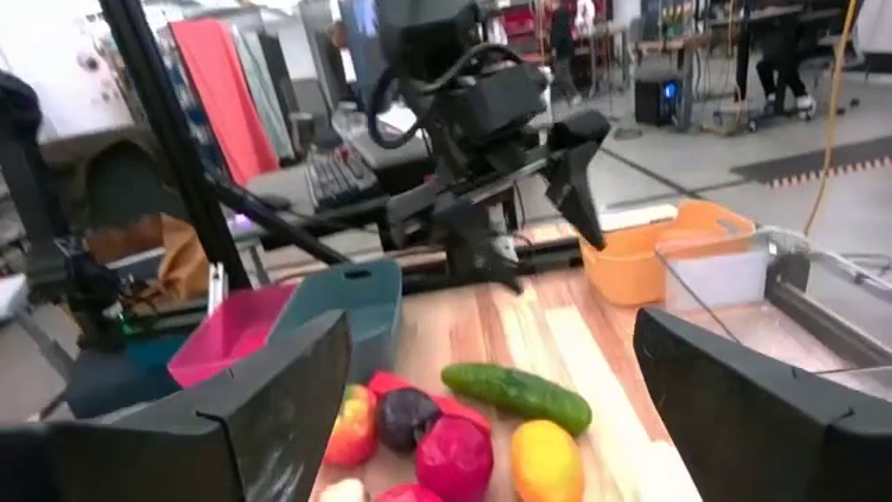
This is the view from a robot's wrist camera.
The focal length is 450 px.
As seen in the picture, which way should the gripper move horizontally to close the gap between itself and the cucumber? Answer: right
The tomato at (351, 439) stays still: does the gripper need to go right to line up with it? Answer: no
